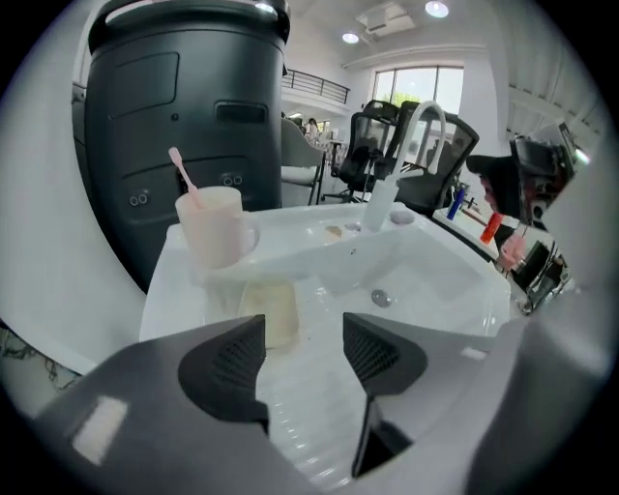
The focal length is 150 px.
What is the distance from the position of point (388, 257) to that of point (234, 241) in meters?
0.409

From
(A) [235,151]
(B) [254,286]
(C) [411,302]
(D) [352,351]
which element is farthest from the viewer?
(C) [411,302]

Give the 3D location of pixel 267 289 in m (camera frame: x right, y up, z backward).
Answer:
(-0.059, -0.068, -0.214)

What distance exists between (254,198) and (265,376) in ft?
1.309

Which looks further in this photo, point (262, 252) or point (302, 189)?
point (302, 189)

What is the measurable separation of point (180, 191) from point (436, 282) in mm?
733

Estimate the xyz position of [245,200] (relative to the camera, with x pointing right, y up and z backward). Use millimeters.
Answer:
(-167, 123, -377)

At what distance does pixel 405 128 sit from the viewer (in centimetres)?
54.1

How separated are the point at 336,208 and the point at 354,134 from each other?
1.152 metres

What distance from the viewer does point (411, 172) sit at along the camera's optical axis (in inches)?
9.38

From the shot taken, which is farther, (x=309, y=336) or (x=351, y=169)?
(x=351, y=169)

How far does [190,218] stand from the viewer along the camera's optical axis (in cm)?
13.9

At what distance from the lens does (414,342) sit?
4.6 centimetres

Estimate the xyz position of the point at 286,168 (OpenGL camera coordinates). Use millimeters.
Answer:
(-128, 510, -902)

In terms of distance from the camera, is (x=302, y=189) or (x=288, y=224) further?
(x=302, y=189)

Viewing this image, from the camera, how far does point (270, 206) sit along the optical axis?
0.445 metres

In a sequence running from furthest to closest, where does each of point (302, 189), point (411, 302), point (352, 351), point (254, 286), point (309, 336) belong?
point (302, 189), point (411, 302), point (254, 286), point (309, 336), point (352, 351)

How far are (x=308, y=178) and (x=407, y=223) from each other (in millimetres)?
730

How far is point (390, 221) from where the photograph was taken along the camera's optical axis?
39.1cm

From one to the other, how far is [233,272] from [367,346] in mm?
191

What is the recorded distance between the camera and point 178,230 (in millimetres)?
208

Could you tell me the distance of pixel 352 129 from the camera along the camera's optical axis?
1.024 metres

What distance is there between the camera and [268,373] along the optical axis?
0.127 metres
